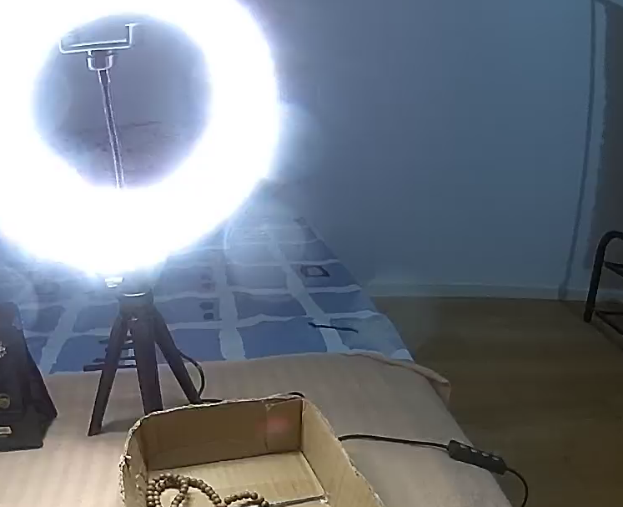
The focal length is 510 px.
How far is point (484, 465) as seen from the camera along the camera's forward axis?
1.611ft

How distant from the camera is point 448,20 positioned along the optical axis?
1708 millimetres

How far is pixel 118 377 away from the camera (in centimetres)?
62.1

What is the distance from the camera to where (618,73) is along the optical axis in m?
1.846

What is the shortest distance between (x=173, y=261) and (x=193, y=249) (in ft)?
0.311

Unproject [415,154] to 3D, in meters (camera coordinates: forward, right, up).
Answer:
(1.834, 0.376, 0.371)

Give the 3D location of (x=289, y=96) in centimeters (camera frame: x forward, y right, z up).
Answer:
(171.0, -6.2, 54.4)

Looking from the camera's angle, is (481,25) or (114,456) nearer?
(114,456)

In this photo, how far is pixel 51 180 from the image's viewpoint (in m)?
0.422

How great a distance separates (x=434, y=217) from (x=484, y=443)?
100.7 centimetres

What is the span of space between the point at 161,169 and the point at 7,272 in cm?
94.2

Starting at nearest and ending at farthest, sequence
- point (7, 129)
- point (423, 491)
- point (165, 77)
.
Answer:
point (7, 129) < point (423, 491) < point (165, 77)

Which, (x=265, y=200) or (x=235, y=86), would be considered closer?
(x=235, y=86)

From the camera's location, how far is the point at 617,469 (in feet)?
3.193

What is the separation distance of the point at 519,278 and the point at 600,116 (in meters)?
0.810

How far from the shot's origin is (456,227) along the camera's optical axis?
193.6cm

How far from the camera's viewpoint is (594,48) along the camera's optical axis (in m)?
1.805
